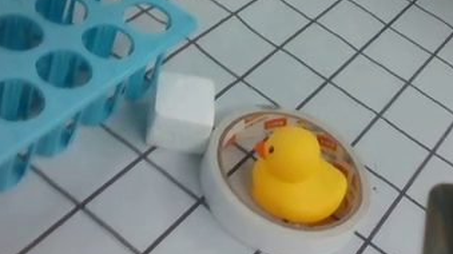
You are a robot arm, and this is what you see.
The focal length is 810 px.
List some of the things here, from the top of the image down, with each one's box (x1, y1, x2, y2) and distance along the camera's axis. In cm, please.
- white cube: [147, 72, 215, 154], 43.5 cm
- yellow rubber duck: [251, 127, 347, 225], 42.0 cm

